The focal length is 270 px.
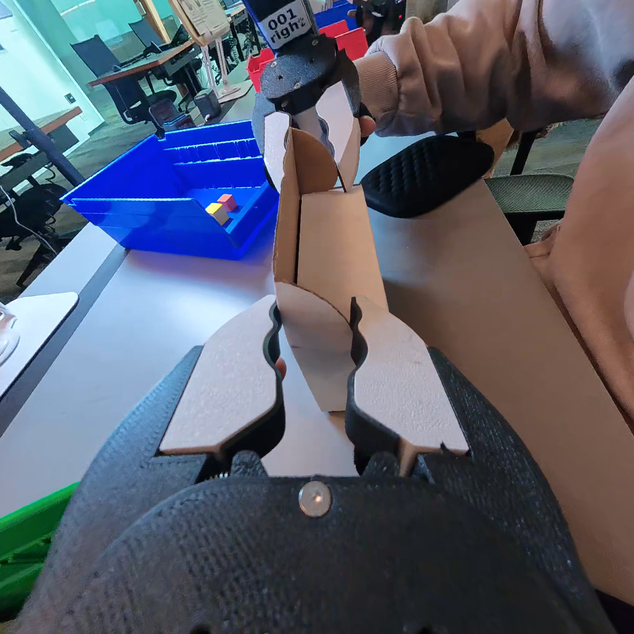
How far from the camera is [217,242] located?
13.72 inches

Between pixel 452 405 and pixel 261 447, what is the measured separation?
53 millimetres

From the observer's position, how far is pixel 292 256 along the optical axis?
157 mm

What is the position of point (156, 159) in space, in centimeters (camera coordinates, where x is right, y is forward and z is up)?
(-30.3, 50.3, 29.8)

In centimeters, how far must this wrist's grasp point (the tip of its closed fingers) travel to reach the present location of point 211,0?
130.1

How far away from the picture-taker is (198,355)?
0.289ft

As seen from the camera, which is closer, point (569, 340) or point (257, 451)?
point (257, 451)

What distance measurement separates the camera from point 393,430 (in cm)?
6.6

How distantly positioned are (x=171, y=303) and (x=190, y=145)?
32.1cm

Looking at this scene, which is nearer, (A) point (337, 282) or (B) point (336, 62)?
(A) point (337, 282)

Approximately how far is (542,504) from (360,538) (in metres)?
0.038

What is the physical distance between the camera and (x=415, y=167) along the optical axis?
0.374 m

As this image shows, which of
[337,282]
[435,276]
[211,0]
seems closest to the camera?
[337,282]

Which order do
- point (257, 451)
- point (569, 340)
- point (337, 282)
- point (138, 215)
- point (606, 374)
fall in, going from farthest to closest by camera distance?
point (138, 215)
point (569, 340)
point (606, 374)
point (337, 282)
point (257, 451)

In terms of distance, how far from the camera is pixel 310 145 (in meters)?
0.190

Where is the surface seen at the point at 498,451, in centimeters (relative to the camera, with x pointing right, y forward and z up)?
(4.2, 6.2, -3.1)

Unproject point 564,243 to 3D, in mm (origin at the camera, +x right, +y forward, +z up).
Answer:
(218, 234, 64)

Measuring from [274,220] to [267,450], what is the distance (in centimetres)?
39.5

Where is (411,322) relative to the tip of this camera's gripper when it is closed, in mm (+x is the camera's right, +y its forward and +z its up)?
(90, 110, -14)

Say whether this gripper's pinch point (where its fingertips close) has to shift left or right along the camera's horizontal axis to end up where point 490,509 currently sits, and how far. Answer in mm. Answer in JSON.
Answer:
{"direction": "right", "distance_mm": 34}

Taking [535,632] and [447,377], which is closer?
[535,632]

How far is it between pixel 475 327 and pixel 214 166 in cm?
50.5

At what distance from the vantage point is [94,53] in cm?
257.7

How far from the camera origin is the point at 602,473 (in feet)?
0.531

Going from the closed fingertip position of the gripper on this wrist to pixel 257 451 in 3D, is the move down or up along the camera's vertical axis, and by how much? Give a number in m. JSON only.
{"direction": "down", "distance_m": 0.045}

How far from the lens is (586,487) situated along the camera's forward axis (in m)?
0.160

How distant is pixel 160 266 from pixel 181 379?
0.402 meters
